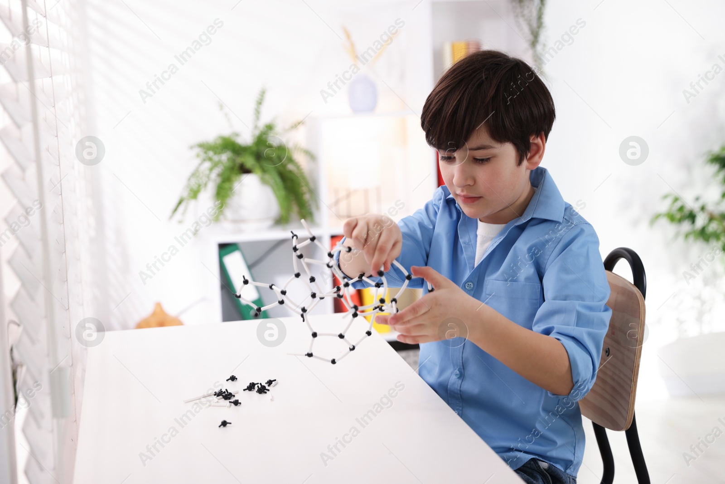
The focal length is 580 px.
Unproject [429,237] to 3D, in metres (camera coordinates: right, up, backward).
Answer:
(0.15, 0.01, -1.30)

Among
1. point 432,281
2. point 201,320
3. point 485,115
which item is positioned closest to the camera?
point 432,281

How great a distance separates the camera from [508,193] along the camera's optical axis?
1091 mm

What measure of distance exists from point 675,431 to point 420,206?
1.36 metres

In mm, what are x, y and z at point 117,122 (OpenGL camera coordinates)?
(-1057, 516, -2510)

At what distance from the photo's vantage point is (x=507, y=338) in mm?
885

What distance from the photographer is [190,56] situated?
2.57 metres

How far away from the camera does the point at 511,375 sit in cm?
106

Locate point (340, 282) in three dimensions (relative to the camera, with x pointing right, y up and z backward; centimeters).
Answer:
(-4, -7, -99)

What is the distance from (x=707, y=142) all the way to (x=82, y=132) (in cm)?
253

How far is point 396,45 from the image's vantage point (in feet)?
8.93

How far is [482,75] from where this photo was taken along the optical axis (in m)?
1.07

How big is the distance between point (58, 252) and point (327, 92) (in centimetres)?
197

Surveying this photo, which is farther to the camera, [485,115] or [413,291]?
[413,291]

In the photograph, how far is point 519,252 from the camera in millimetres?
1103

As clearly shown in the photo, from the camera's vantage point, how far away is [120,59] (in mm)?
2502

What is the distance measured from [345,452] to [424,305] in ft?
0.74

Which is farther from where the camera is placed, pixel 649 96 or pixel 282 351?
pixel 649 96

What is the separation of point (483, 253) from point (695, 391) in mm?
2015

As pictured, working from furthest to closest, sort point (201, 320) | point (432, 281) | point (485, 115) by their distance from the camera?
point (201, 320), point (485, 115), point (432, 281)

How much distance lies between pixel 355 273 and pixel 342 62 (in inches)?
69.7

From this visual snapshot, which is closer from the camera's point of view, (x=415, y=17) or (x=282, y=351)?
(x=282, y=351)

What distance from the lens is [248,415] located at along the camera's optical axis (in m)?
0.89
